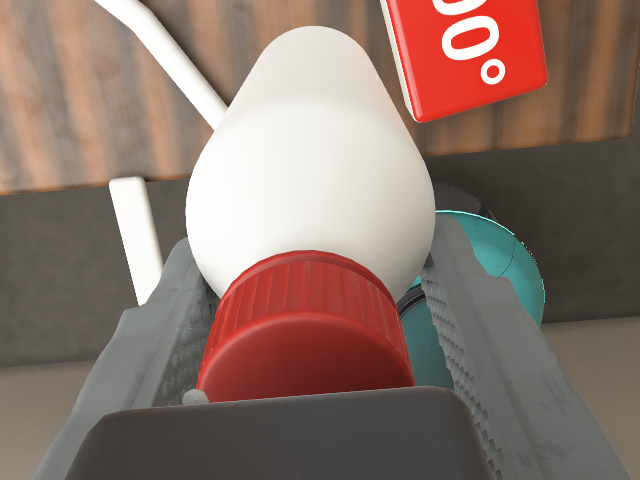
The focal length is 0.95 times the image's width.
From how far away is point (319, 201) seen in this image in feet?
0.356

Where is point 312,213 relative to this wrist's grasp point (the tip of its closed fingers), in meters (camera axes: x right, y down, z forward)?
(-0.001, -0.008, -0.062)

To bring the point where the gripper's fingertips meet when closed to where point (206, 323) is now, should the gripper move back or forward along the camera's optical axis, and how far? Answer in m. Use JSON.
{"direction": "back", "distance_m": 0.026}

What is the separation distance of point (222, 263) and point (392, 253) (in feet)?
0.105

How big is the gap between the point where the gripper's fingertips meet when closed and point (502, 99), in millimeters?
321

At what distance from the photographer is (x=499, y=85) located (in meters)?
0.434

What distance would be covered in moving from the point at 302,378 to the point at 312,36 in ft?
0.576

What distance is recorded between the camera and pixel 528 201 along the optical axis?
1316 millimetres

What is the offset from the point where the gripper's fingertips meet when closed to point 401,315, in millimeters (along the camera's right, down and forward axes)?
(126, 113, 776)

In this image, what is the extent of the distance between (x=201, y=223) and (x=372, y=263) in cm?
3.9

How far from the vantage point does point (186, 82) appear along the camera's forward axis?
0.462 meters

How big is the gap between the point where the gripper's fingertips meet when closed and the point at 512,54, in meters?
0.318

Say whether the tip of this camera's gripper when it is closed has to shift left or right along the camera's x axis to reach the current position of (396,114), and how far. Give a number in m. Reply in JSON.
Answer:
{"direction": "right", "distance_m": 0.020}

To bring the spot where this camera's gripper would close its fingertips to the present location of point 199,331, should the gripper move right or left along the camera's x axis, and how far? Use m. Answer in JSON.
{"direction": "left", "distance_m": 0.026}

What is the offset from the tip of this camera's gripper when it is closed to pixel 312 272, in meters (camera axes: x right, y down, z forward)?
(0.000, 0.001, -0.082)

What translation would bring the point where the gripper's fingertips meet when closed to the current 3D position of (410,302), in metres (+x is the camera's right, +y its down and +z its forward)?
(0.140, 0.093, 0.777)

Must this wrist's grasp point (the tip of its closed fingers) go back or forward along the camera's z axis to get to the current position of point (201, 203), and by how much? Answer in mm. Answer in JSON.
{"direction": "back", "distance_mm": 42}

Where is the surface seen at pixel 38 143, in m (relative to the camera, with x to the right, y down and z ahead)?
(-0.231, -0.079, 0.501)

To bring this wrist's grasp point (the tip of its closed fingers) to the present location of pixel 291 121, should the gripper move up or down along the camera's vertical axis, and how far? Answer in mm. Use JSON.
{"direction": "up", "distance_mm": 27}

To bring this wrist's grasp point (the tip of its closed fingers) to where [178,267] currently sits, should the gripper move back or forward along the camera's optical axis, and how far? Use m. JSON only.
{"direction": "back", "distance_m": 0.021}
